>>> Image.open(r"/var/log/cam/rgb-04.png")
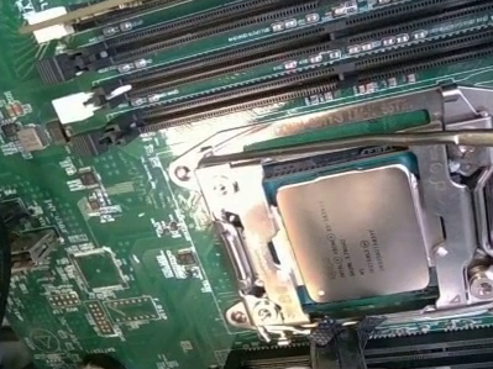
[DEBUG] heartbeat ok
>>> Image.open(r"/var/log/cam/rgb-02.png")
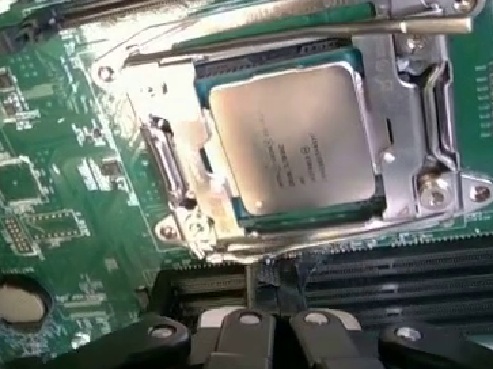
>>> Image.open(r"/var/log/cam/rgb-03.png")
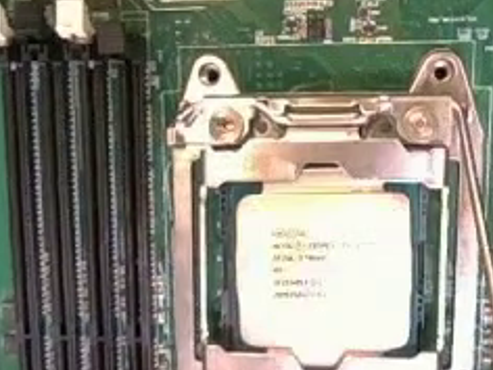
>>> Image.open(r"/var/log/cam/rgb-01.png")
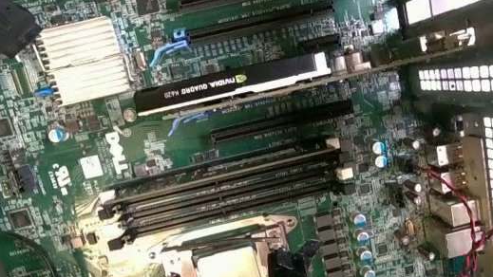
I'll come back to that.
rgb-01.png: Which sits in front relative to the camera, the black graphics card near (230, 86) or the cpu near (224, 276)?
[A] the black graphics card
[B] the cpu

[A] the black graphics card

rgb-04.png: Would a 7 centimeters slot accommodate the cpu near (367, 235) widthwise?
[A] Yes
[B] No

[A] Yes

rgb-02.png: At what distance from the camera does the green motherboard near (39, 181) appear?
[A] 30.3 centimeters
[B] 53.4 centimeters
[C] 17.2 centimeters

[C] 17.2 centimeters

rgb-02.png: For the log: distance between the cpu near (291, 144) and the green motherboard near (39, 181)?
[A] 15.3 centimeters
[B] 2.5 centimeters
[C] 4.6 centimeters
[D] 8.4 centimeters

[D] 8.4 centimeters

